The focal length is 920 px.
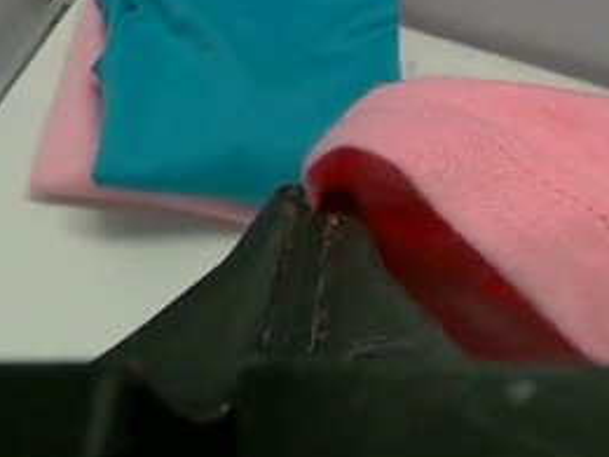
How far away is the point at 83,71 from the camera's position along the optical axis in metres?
0.67

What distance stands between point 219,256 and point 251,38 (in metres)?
0.15

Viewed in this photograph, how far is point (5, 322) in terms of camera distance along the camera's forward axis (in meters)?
0.59

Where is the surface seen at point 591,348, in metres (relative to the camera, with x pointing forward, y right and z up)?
(0.145, 0.045, -0.018)

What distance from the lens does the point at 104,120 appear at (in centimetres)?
58.4

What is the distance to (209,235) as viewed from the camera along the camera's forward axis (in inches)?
24.90

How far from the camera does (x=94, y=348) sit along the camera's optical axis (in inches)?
23.13

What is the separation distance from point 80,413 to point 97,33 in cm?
68.1

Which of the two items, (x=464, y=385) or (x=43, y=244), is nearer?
(x=464, y=385)

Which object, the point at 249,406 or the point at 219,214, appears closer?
the point at 249,406

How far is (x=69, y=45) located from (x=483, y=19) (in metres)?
0.33

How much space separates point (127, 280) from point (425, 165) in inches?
19.15

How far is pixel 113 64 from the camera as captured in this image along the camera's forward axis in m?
0.61

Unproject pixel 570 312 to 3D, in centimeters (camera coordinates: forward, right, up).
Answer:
(14.5, 4.2, -1.3)

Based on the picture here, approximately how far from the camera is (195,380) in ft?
0.25

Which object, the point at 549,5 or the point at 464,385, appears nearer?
the point at 464,385

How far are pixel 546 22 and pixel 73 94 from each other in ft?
1.18

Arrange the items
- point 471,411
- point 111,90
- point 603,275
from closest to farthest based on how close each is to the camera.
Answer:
point 471,411 < point 603,275 < point 111,90

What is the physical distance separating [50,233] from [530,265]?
0.52 m

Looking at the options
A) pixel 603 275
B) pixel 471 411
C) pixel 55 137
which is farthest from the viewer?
pixel 55 137

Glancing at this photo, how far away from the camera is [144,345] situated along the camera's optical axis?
0.09 metres

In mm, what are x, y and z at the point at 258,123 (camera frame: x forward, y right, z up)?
(593, -29, 68)

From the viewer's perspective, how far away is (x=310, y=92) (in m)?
0.61
